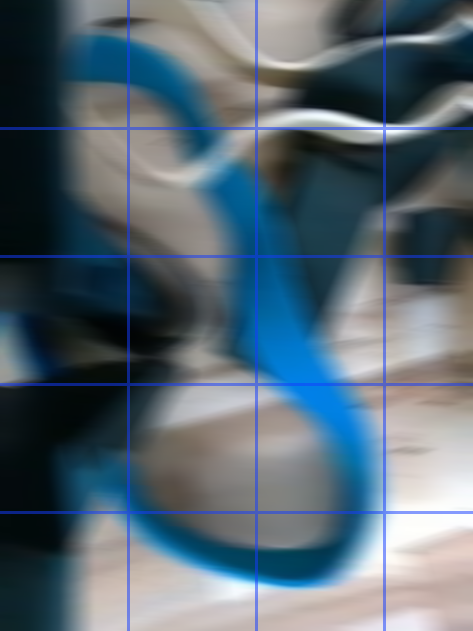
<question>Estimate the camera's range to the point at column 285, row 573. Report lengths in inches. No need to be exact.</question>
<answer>4 inches.</answer>
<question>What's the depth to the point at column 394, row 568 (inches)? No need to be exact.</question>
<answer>4 inches.</answer>
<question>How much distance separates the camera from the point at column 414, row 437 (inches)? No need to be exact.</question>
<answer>4 inches.</answer>
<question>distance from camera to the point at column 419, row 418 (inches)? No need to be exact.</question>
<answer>4 inches.</answer>
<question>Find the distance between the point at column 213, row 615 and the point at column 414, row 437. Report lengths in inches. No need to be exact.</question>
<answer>3 inches.</answer>
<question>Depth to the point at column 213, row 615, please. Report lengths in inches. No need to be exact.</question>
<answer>4 inches.</answer>
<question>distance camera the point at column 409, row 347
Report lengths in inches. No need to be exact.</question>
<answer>5 inches.</answer>
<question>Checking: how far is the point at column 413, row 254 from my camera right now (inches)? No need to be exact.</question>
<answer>4 inches.</answer>
